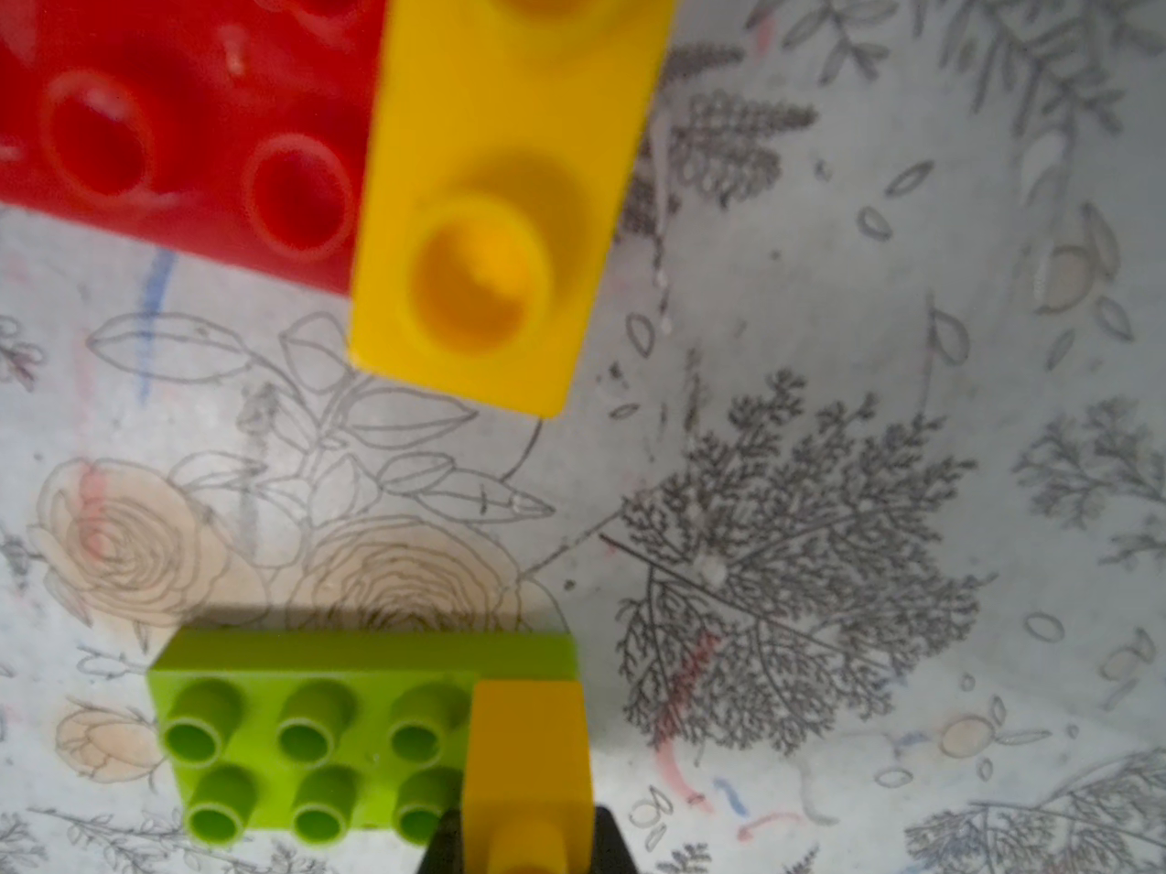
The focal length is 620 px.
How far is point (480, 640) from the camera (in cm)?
9.5
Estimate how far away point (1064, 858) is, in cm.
12.1
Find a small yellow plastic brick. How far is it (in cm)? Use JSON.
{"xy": [535, 137], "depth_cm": 3.6}
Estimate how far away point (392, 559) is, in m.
0.093
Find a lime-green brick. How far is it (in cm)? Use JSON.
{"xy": [316, 728], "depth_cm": 9.3}
